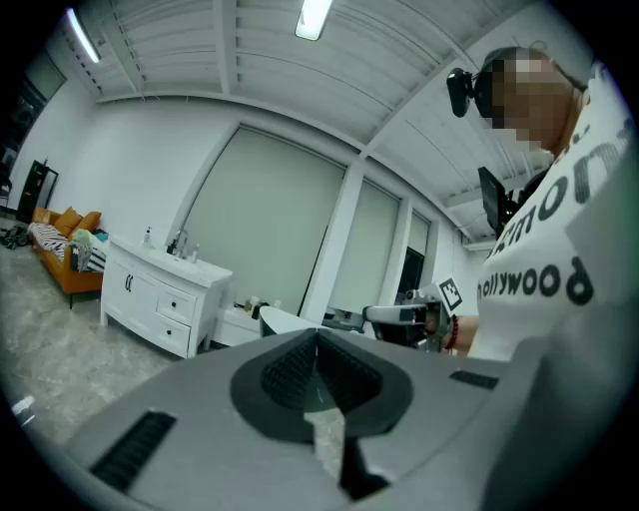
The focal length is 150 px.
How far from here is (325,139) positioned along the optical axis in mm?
1669

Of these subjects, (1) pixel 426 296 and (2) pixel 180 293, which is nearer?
(1) pixel 426 296

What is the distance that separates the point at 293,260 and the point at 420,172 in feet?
7.38

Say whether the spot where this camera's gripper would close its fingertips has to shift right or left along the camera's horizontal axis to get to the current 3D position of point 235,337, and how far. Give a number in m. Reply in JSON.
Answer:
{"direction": "left", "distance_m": 0.818}

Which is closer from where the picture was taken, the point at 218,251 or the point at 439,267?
the point at 218,251

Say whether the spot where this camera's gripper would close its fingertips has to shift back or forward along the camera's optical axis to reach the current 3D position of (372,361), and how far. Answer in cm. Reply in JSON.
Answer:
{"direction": "back", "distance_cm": 4.9}

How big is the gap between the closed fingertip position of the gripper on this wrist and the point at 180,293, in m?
1.14

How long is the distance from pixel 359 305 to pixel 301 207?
4.846 ft

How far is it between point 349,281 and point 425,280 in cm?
146.0

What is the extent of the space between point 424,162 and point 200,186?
2.89 meters

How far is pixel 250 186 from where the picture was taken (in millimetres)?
1553

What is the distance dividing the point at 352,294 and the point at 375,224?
3.427ft

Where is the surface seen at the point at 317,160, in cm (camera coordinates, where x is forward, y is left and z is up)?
(181.9, 1.6, 128.0)

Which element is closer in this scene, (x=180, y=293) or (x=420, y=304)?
(x=420, y=304)

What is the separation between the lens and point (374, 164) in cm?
188.0

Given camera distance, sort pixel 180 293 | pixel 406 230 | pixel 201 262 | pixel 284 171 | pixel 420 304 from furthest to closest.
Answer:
pixel 406 230 > pixel 284 171 > pixel 201 262 > pixel 180 293 > pixel 420 304

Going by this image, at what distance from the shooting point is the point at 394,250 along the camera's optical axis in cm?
203.7

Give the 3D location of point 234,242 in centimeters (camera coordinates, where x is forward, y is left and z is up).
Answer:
(149.9, 90.6, 14.7)

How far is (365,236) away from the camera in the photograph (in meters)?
1.98

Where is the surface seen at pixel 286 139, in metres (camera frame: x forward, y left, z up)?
(1.678, 0.425, 1.542)

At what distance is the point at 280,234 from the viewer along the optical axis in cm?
165.6

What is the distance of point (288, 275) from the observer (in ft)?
5.49

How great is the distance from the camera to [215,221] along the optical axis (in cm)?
143.3

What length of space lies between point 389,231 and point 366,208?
1.658ft

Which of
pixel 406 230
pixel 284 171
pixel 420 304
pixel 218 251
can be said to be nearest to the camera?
pixel 420 304

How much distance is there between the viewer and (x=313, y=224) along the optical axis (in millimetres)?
1777

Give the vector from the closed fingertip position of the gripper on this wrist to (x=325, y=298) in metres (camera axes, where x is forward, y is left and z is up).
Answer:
(1.472, -0.075, -0.414)
